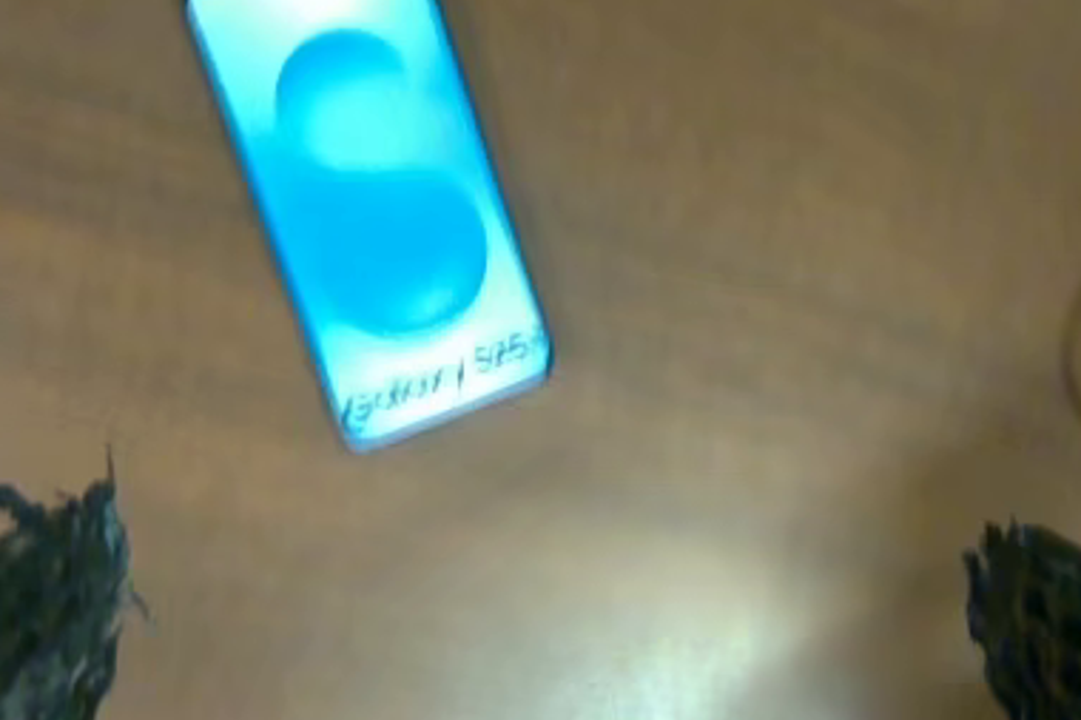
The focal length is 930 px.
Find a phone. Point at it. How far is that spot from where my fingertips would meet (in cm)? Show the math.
Where the fingertips would meet: pixel (558, 567), depth ≈ 9.5 cm
Phone: pixel (328, 58), depth ≈ 29.5 cm
Forward = object depth - fingertip depth = 29.5 - 9.5 = 20.0 cm
Right of the fingertips ≈ -7.6 cm
Down from the fingertips ≈ -9.2 cm
Distance = √(forward² + right² + down²) = √(20.0² + (-7.6)² + (-9.2)²) = 23.3 cm
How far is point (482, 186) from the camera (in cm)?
31.1
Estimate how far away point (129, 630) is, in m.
0.297
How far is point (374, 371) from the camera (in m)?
0.307
